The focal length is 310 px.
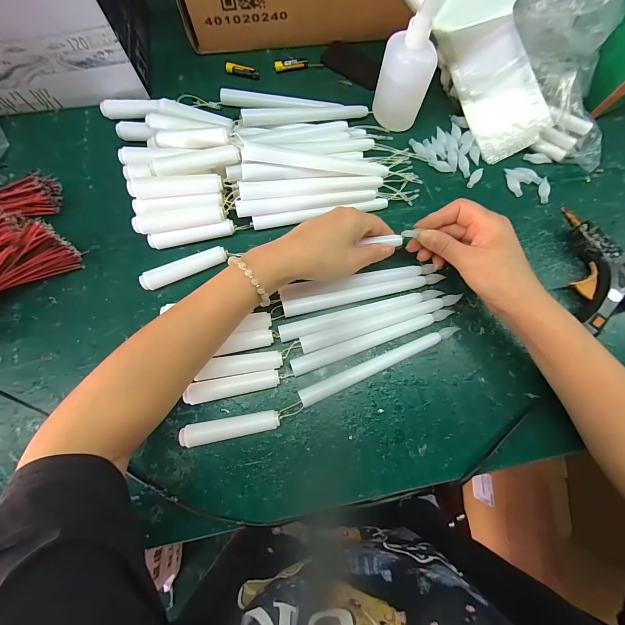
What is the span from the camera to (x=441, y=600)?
0.758 feet

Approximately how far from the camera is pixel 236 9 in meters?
0.35

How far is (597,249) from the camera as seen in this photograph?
0.32 metres

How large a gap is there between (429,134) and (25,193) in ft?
1.46

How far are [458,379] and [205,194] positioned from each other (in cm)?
31.6

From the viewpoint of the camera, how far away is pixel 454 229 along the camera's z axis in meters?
0.29

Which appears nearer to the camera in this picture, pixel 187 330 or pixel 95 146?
pixel 187 330

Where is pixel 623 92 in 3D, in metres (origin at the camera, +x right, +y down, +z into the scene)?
(0.335, -0.237, 0.336)

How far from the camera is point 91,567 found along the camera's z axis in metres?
0.16

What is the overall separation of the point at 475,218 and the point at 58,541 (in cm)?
36.0

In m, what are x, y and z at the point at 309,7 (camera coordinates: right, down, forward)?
(-0.004, -0.355, 0.362)

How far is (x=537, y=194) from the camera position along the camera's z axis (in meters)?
0.36

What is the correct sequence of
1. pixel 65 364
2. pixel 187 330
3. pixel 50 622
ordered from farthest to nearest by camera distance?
1. pixel 65 364
2. pixel 187 330
3. pixel 50 622

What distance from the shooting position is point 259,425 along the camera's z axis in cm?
28.9

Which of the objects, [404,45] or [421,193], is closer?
[404,45]

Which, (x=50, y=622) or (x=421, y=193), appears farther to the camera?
(x=421, y=193)

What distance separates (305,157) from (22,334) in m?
0.34

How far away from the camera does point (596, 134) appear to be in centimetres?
34.9

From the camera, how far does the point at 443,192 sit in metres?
0.36

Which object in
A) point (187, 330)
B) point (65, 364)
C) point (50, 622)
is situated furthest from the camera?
point (65, 364)

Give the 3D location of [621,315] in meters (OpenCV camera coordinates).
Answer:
(0.330, 0.004, 0.333)

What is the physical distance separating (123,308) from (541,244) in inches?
18.10

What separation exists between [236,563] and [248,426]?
0.441 ft
